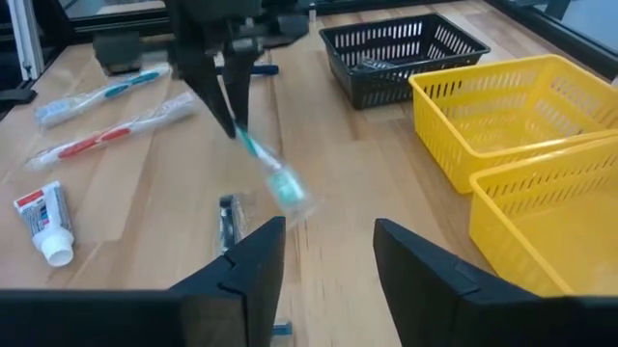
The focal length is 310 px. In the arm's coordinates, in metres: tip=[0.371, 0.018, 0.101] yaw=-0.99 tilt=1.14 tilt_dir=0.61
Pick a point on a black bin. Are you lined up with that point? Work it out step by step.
Black bin: pixel (419, 42)
Spot straight below the gripper: (335, 337)
Error right in the image ≈ 0.132 m
Error up in the image ≈ 0.345 m
Image right, in the arm's axes = (cos(yaw), sin(yaw)) = (cos(-0.99), sin(-0.99)) = (0.549, -0.836)
Image up, in the arm's axes = (-sin(yaw), cos(yaw)) = (0.836, 0.549)
Move = error right · image right + error up · image up = 0.132 · (0.549, -0.836) + 0.345 · (0.836, 0.549) = (0.361, 0.079) m
New position = tip + move = (0.371, 0.018) + (0.361, 0.079) = (0.732, 0.097) m
Length of the move = √(0.361² + 0.079²) = 0.370 m
Lined up (within 0.02 m)? 0.370 ≥ 0.02, so no
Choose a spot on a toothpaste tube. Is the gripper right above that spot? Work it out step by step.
Toothpaste tube: pixel (42, 206)
Spot straight below the gripper: (335, 337)
Error right in the image ≈ -0.238 m
Error up in the image ≈ 0.100 m
Image right, in the arm's axes = (cos(yaw), sin(yaw)) = (cos(-0.99), sin(-0.99)) = (0.549, -0.836)
Image up, in the arm's axes = (-sin(yaw), cos(yaw)) = (0.836, 0.549)
Move = error right · image right + error up · image up = -0.238 · (0.549, -0.836) + 0.100 · (0.836, 0.549) = (-0.047, 0.254) m
New position = tip + move = (0.371, 0.018) + (-0.047, 0.254) = (0.324, 0.272) m
Length of the move = √((-0.047)² + 0.254²) = 0.258 m
Lined up (within 0.02 m)? 0.258 ≥ 0.02, so no
